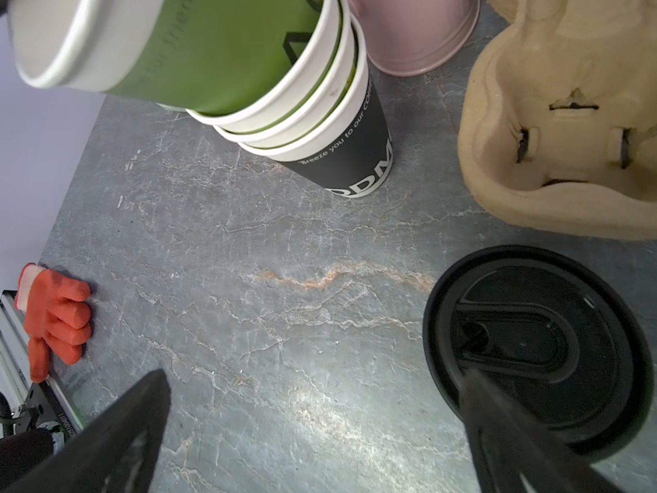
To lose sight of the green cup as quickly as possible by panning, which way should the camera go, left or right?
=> right
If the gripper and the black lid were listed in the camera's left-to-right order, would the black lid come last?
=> yes
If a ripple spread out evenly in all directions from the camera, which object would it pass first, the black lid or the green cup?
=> the green cup
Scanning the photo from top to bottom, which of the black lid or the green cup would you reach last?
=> the black lid
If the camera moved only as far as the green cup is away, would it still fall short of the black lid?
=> yes
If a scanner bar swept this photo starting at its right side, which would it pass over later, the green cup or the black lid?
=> the green cup
